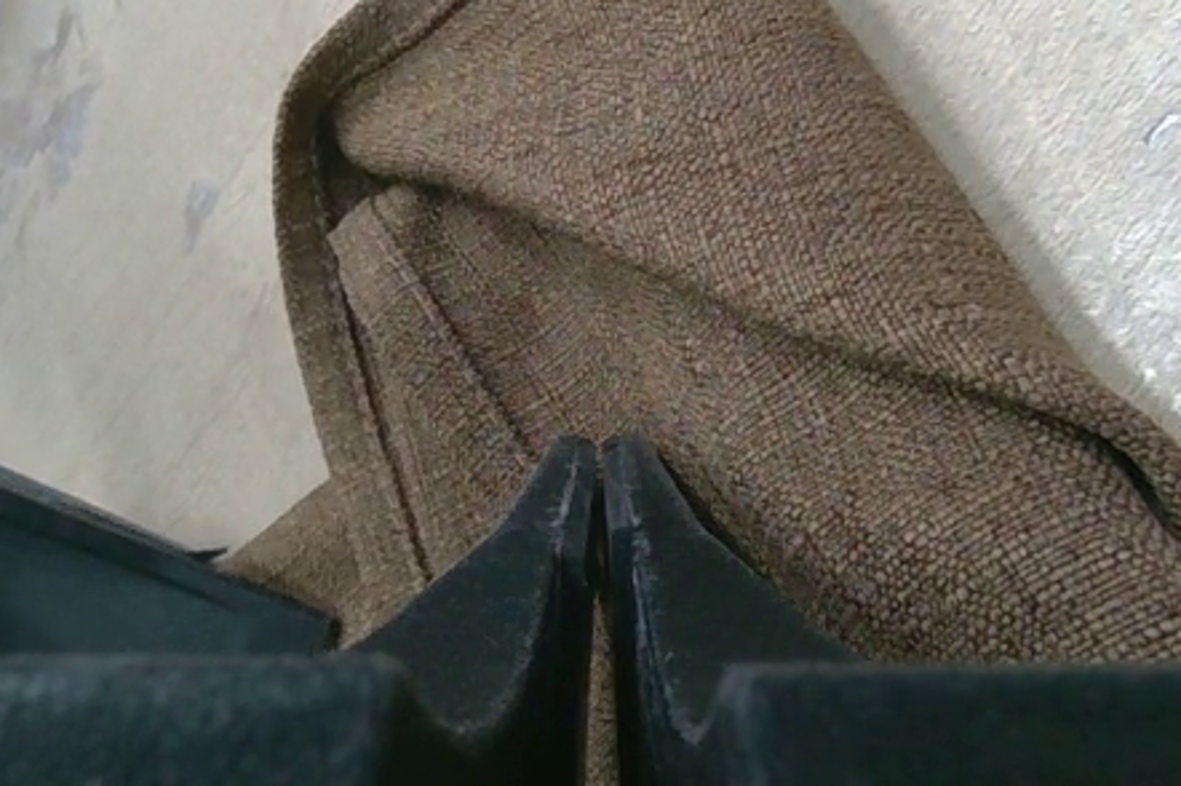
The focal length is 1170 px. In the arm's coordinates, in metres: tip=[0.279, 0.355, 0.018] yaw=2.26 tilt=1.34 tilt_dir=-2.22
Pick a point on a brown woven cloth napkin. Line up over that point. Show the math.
Brown woven cloth napkin: pixel (626, 220)
Where the gripper would land: (655, 472)
Error right in the image: about 0.015 m (measured parallel to the ground, though from here the point appears left of the landing spot)
Error up in the image: about 0.026 m
Image right, in the arm's axes = (cos(yaw), sin(yaw)) = (cos(2.26), sin(2.26)) = (-0.636, 0.772)
Image up, in the arm's axes = (-sin(yaw), cos(yaw)) = (-0.772, -0.636)
Move = error right * image right + error up * image up = 0.015 * (-0.636, 0.772) + 0.026 * (-0.772, -0.636) = (-0.030, -0.005) m
New position = tip + move = (0.279, 0.355) + (-0.030, -0.005) = (0.249, 0.350) m
Length of the move = sqrt((-0.030)^2 + (-0.005)^2) = 0.030 m
Already lined up (within 0.02 m)? 0.030 >= 0.02, so no
